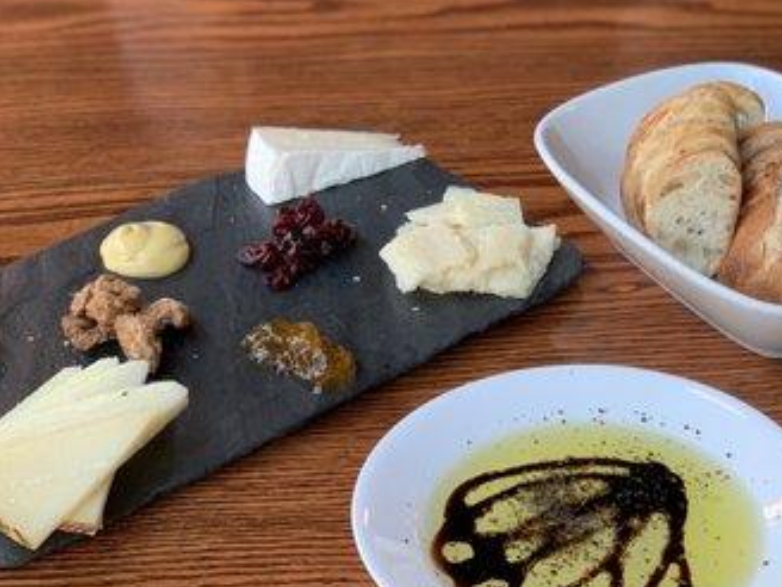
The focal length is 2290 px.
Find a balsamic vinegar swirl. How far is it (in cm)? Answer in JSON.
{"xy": [571, 542], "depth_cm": 79.6}
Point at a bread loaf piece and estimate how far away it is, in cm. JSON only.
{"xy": [690, 170], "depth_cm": 90.0}
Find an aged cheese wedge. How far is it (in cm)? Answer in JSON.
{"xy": [56, 456], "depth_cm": 81.5}
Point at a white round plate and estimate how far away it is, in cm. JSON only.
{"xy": [623, 404], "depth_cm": 85.3}
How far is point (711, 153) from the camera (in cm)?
90.3
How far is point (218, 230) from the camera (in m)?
0.976
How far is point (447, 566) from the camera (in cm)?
78.8
